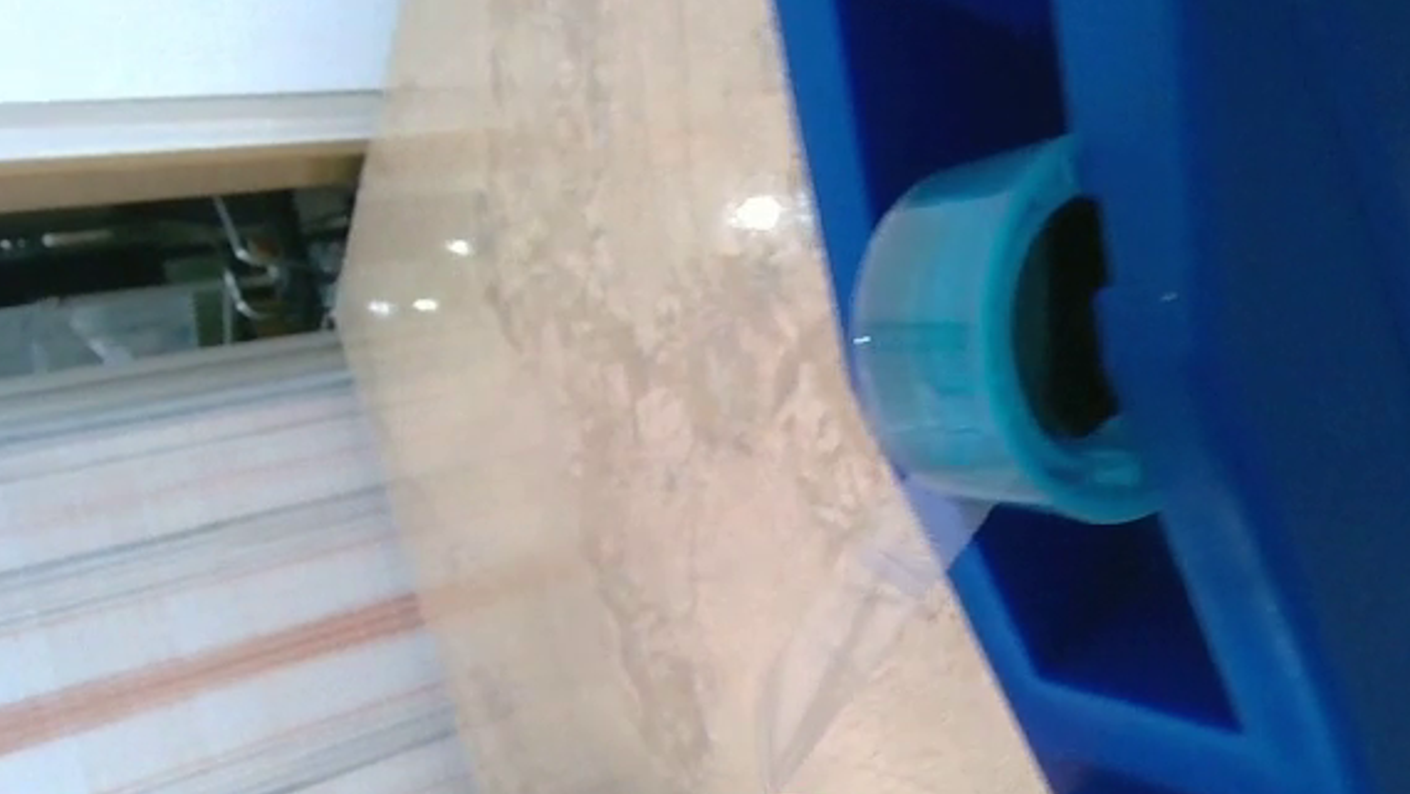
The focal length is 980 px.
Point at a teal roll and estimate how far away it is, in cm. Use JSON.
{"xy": [973, 325], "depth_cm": 8.6}
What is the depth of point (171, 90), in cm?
55.0
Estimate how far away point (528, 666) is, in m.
0.58
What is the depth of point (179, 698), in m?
0.81
